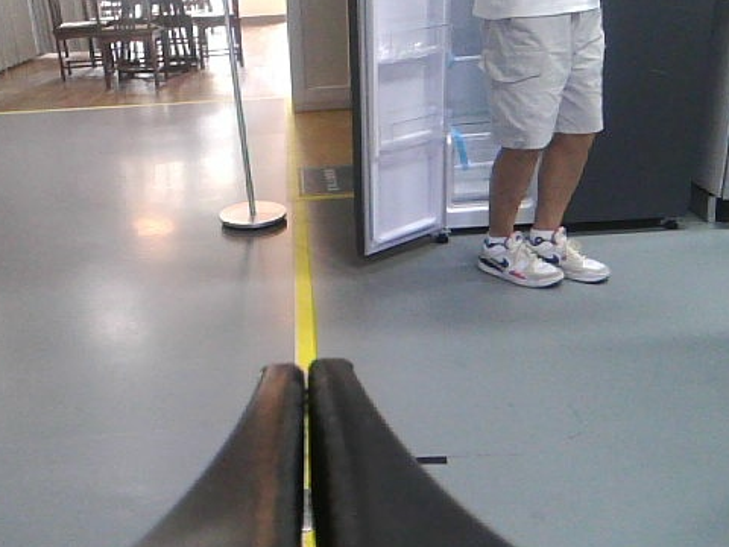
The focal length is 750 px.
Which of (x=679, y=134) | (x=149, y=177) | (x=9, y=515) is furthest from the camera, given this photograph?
(x=149, y=177)

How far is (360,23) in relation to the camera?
6.992ft

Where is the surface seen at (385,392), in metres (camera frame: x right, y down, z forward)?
(0.045, 0.280, 1.803)

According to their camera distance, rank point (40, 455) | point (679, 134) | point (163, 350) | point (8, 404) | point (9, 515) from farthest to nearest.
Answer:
point (679, 134) > point (163, 350) > point (8, 404) > point (40, 455) > point (9, 515)

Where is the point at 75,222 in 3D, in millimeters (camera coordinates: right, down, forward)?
(-1182, -206, 2998)

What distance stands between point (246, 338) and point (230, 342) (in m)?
0.050

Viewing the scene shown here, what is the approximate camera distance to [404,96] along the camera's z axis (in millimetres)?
2314

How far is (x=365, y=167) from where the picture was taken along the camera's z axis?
91.21 inches

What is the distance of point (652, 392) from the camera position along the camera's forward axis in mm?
1788

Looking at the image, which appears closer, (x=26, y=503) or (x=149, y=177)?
(x=26, y=503)

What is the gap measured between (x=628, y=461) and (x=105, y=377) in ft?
4.010

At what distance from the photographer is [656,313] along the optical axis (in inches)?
84.11

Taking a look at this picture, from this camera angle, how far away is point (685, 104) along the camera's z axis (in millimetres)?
2541

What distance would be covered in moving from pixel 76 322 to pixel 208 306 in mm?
389

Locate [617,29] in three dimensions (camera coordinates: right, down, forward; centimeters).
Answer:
(78.5, -76.3, 240.7)

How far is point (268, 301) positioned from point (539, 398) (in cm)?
86.8

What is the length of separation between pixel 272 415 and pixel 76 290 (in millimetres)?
2464

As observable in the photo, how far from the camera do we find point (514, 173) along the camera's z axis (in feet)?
7.345

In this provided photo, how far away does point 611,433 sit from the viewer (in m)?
1.650

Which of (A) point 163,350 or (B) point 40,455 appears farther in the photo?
(A) point 163,350

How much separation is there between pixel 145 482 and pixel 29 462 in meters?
0.281

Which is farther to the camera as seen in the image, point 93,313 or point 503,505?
point 93,313

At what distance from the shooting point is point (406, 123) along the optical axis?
7.723 feet
